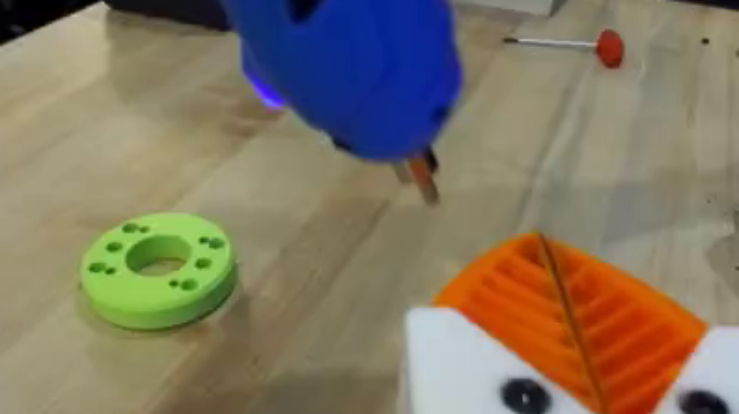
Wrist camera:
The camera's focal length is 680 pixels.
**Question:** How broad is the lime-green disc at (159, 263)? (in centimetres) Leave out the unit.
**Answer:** 8

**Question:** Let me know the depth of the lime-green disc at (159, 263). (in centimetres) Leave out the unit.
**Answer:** 43

